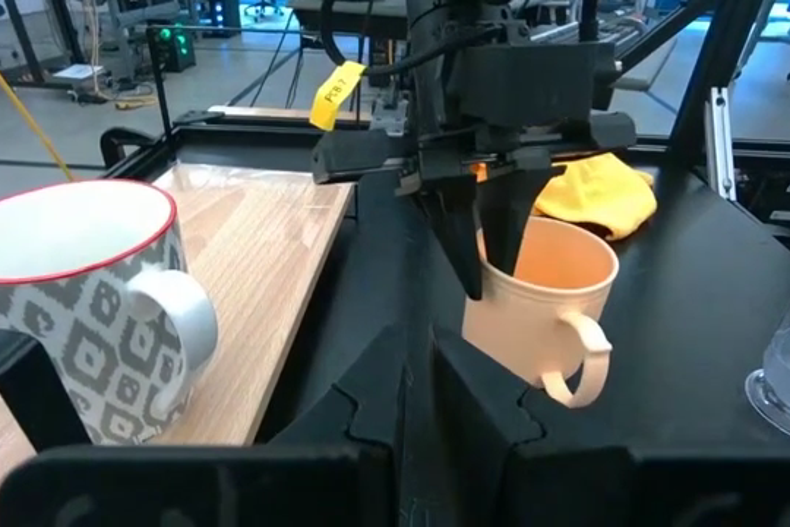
Q: Which way should the camera pan to push the handle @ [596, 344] out of the frame as quickly as possible: left or right?
A: left
Q: If the camera panned right, would the white patterned mug's distance from the centre of the view grow?
A: yes
Q: If someone who confuses left with right were asked to point at the object on the right here, which would they point at, the handle or the white patterned mug?
A: the white patterned mug
Q: Suppose a depth sensor's output is colored so far things are bright and near things are dark. Which of the handle or the white patterned mug shows up brighter?
A: the handle
Q: If I tell someone to run a cable straight from the camera to one object, which needs more cable, the handle or the white patterned mug?
A: the handle
